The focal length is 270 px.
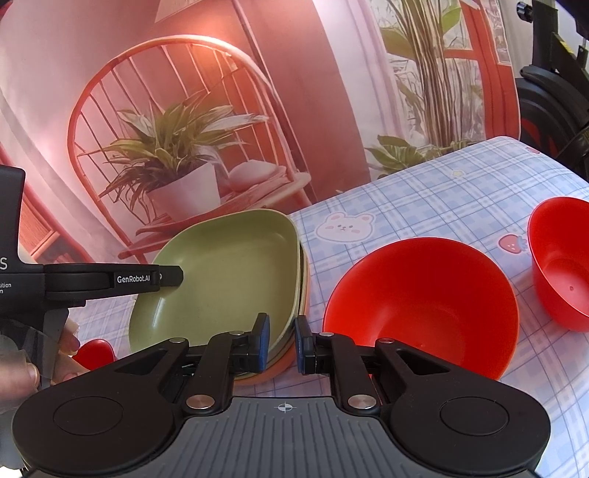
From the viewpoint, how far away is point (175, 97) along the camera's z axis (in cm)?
35.9

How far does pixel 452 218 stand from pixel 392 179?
0.370 ft

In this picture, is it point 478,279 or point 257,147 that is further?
point 257,147

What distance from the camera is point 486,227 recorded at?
207 millimetres

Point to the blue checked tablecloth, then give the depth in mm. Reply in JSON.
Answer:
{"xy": [460, 206], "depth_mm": 239}

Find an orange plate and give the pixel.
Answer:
(287,360)

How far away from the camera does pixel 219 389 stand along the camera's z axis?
61mm

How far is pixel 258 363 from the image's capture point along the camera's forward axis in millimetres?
90

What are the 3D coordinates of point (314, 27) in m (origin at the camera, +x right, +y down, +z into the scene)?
(0.050, -0.349, 0.308)

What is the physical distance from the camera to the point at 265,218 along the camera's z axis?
0.205 meters

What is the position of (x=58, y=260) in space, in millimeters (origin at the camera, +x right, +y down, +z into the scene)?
(-578, 11, 539)

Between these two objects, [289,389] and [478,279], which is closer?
[478,279]

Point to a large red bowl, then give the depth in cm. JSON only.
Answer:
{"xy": [423, 302], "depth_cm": 17.9}

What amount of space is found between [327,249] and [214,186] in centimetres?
28.5

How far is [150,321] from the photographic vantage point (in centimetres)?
18.5

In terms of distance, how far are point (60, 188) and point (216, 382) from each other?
60.4 centimetres

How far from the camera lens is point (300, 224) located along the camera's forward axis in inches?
12.99

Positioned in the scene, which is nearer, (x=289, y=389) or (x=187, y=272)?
(x=289, y=389)

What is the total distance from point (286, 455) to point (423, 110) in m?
0.545

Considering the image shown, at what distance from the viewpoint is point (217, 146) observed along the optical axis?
430 mm
